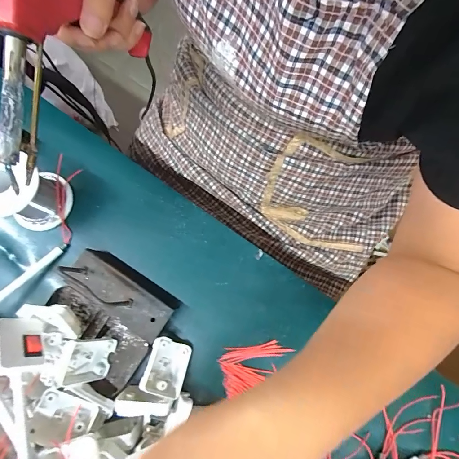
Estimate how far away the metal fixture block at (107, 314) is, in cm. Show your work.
Opposite edges: (58, 266), (159, 335)
True size ≈ 12.1 cm
Size in pixels = √((159 − 58)² + (335 − 266)²) = 122 px
Focal length ≈ 310 px
Distance from the camera = focal length × true size ÷ size in pixels = 310 × 12.1 ÷ 122 = 30.7 cm
